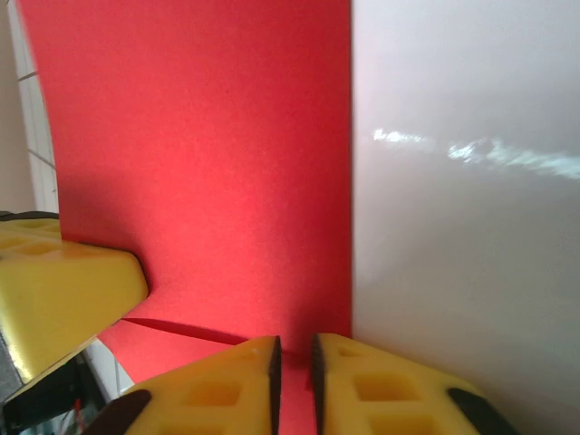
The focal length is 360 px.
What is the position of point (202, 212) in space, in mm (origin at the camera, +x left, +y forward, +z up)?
(26, 107, 3)

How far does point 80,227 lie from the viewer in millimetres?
127

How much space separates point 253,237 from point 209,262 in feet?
0.063

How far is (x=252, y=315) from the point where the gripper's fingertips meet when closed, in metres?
0.020

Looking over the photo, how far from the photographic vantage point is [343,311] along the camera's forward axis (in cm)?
9.3

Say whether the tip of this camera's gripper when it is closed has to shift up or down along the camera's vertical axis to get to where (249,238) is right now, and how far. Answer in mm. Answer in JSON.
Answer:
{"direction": "up", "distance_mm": 30}

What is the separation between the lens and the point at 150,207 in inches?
4.55

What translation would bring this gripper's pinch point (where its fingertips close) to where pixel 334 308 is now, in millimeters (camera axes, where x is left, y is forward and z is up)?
(-10, 1, 11)

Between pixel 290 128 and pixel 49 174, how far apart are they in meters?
0.445

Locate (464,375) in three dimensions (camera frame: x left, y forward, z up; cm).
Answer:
(-3.5, 7.1, -3.1)

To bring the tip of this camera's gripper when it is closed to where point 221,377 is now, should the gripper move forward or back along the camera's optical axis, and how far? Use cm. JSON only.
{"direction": "back", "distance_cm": 2.3}

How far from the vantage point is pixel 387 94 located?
0.247ft

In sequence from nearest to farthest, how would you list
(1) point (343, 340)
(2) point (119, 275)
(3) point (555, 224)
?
(3) point (555, 224) < (1) point (343, 340) < (2) point (119, 275)

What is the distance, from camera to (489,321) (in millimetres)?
66

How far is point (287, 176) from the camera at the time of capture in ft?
0.306

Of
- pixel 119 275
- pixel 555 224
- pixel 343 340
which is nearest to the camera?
pixel 555 224

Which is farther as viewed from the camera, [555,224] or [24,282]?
[24,282]

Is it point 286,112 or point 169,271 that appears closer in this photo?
point 286,112

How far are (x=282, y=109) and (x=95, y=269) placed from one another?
71mm

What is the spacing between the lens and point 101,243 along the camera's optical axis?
124 millimetres

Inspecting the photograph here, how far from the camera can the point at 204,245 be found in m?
0.109

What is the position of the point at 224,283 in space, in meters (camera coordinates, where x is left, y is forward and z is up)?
(0.020, 0.108, -0.019)

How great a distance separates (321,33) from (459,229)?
0.054m

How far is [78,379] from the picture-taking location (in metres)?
0.410

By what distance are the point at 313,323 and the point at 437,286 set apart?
38mm

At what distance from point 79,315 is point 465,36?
115 mm

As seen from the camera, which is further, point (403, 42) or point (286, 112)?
point (286, 112)
